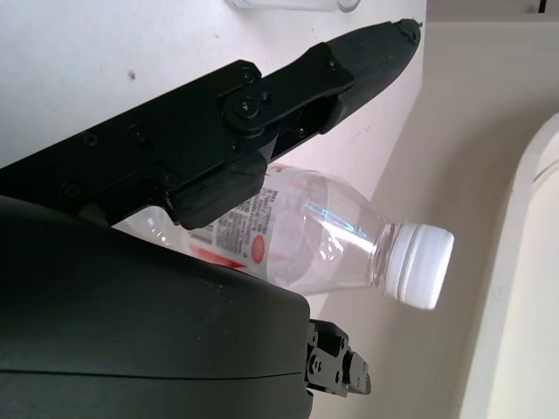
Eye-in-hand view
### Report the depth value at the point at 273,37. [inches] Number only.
11.0

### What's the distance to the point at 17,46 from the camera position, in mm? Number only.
136

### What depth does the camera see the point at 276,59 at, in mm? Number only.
289

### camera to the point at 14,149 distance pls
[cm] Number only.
14.5

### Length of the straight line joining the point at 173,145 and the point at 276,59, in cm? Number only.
24.1

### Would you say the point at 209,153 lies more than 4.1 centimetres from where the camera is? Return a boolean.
true

